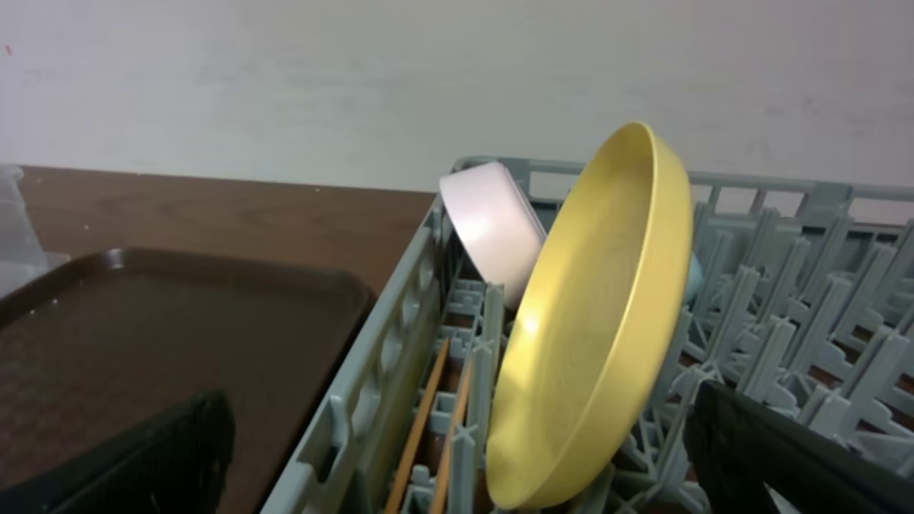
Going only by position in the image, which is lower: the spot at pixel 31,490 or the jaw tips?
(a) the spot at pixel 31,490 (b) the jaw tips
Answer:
a
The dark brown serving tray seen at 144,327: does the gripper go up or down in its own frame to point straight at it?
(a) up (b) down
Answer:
b
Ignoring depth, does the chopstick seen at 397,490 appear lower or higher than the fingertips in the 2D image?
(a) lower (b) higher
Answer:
a
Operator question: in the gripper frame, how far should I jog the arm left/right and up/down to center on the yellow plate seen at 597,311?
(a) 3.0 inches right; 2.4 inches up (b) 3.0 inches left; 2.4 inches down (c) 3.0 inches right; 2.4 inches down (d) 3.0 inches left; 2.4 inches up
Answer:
c
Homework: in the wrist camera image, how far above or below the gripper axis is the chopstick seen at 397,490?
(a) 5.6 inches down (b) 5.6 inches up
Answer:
a
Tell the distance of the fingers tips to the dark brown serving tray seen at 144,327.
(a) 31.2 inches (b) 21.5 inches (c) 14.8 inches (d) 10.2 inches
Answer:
c
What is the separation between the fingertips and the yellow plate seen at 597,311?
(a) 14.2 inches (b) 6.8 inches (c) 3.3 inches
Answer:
b
